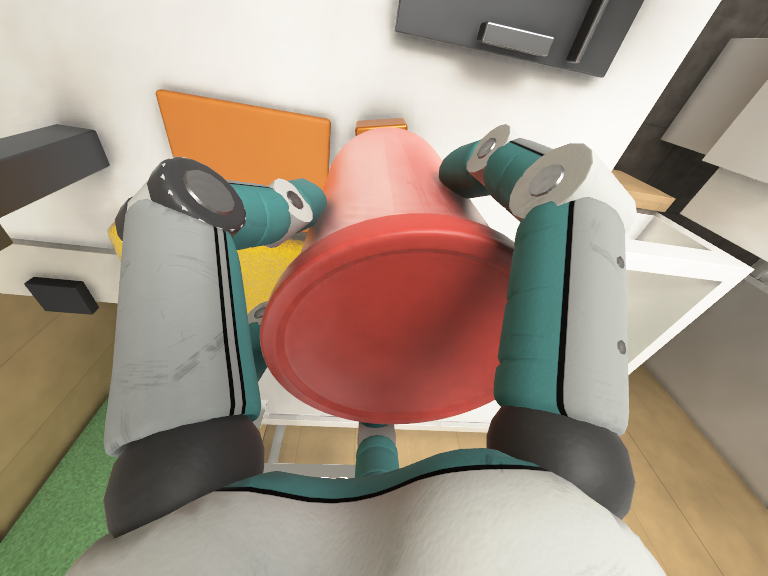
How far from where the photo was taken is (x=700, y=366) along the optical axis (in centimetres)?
172.9

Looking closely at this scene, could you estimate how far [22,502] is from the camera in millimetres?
868

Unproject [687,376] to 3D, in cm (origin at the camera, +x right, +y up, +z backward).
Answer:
(185.2, -54.0, -178.8)

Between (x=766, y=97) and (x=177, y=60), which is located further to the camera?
(x=766, y=97)

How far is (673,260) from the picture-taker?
2.452 feet

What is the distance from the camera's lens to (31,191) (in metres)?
0.241

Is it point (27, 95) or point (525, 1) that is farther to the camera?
point (27, 95)

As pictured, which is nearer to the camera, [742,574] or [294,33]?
[294,33]

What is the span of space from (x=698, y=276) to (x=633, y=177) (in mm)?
547

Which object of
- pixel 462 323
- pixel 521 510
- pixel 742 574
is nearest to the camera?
pixel 521 510

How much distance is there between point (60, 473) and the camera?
0.937m

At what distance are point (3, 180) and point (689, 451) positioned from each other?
2.559 m

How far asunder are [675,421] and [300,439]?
2128 mm

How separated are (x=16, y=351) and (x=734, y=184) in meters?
2.102

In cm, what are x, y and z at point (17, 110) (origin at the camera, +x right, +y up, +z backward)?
(-35.3, 17.1, -28.2)

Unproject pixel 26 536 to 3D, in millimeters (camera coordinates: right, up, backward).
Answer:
(-1002, -696, -821)

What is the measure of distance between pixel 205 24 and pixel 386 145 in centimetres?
24.1

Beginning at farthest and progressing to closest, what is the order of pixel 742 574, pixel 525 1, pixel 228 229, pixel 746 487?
pixel 746 487 > pixel 742 574 > pixel 525 1 > pixel 228 229

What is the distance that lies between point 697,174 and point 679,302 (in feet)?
2.391

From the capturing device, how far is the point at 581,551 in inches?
1.07

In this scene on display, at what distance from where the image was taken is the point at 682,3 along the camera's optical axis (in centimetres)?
25.2

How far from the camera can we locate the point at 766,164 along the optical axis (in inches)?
30.27

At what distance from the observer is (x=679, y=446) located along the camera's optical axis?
159.7cm
